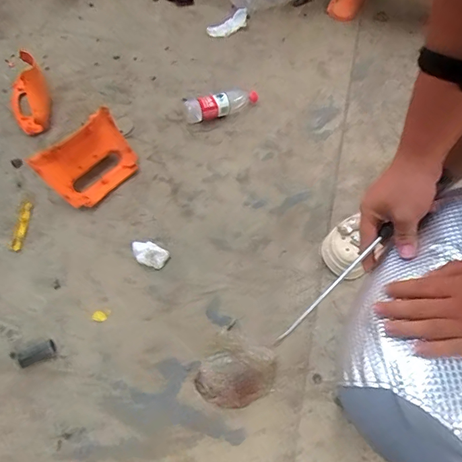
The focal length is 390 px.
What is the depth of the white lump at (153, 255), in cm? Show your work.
Opposite edges: (131, 244), (169, 258)
Actual span ~ 9.6 cm
Apparent span = sqrt((169 - 131)**2 + (258 - 244)**2) = 40 px
Distance from the camera = focal length * actual span / apparent span = 390 * 9.6 / 40 = 93.6 cm
